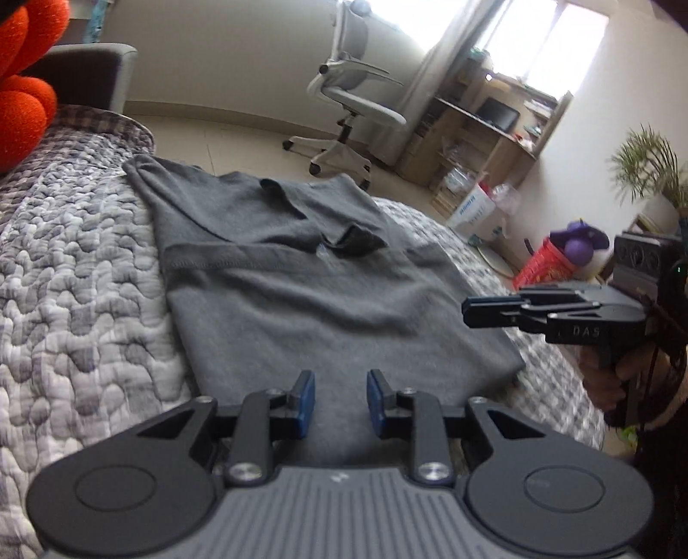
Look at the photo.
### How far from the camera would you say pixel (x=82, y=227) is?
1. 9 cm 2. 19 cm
2. 19 cm

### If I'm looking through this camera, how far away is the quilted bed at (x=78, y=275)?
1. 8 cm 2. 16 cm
2. 16 cm

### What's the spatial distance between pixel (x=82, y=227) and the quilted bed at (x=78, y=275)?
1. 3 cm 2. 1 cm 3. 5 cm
3. 5 cm

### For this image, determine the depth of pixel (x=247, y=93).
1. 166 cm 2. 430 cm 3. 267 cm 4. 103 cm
1. 166 cm

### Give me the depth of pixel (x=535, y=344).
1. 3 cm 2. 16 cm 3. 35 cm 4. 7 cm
3. 35 cm

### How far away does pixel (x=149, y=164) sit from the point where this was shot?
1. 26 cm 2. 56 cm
1. 26 cm

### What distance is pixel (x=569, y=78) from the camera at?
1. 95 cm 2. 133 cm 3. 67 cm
2. 133 cm

